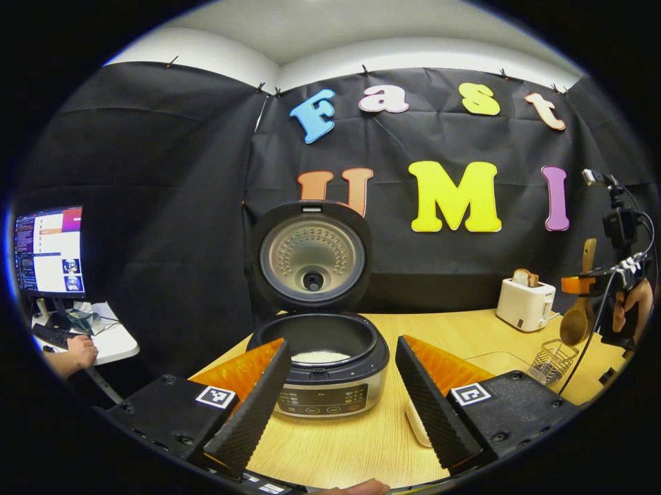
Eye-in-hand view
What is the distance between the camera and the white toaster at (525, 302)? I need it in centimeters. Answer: 43.4 centimeters
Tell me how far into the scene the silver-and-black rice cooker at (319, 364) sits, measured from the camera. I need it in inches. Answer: 9.1 inches
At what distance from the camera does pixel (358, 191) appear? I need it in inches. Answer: 31.2 inches
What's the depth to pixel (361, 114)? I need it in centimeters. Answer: 76.8 centimeters
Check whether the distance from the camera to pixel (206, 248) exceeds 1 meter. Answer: no
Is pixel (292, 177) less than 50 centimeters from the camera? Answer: no
